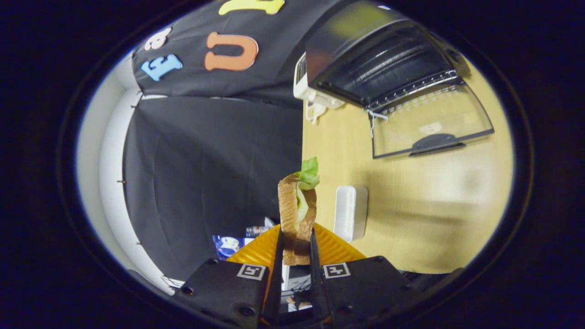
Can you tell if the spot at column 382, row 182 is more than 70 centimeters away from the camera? No.
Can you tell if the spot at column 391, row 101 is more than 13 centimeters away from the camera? Yes.
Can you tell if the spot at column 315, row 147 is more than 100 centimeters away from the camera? No.
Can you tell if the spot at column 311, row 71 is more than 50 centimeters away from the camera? No.
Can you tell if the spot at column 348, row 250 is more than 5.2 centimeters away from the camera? Yes.
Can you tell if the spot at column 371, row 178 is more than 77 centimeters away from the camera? No.
